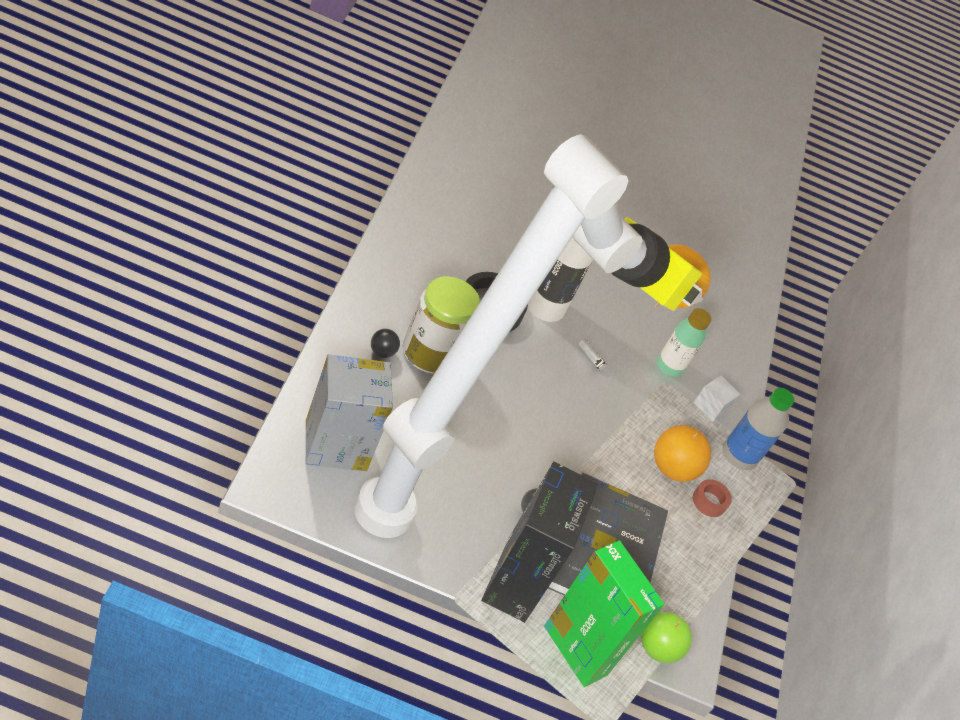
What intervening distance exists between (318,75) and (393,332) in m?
1.519

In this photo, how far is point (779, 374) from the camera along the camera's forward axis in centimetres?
294.0

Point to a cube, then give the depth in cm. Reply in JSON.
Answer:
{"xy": [716, 398], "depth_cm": 187.3}

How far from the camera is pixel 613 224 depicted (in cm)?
139.3

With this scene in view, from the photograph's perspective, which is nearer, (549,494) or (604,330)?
(549,494)

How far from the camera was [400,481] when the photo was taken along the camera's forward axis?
1538 millimetres

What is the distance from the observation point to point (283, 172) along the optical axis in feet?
9.441

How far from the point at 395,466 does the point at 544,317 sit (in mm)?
477

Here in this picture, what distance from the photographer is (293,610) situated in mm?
2210

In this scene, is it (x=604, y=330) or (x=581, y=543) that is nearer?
(x=581, y=543)

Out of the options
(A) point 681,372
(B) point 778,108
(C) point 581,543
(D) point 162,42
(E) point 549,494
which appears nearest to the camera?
(E) point 549,494

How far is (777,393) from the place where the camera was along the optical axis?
5.820 feet

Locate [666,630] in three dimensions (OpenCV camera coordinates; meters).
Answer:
(0.222, 0.322, 1.574)

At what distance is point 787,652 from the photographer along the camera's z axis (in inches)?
96.13

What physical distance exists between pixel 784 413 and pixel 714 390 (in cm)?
12.9

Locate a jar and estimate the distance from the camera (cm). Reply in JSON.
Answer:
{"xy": [438, 321], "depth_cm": 171.8}

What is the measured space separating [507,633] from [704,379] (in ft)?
1.853

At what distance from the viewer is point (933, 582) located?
1966mm

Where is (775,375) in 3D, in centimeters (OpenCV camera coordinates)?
(65.6, 3.4, 293.4)
